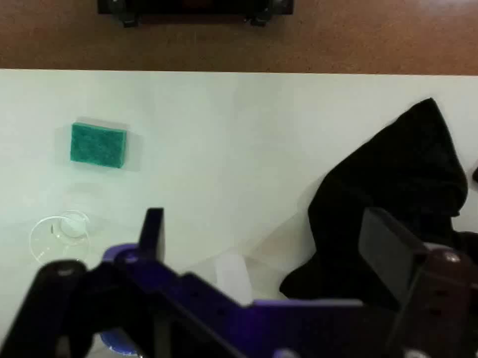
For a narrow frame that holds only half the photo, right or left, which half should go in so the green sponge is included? left
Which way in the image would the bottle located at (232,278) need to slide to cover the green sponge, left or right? left
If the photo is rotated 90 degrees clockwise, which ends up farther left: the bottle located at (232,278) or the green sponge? the bottle
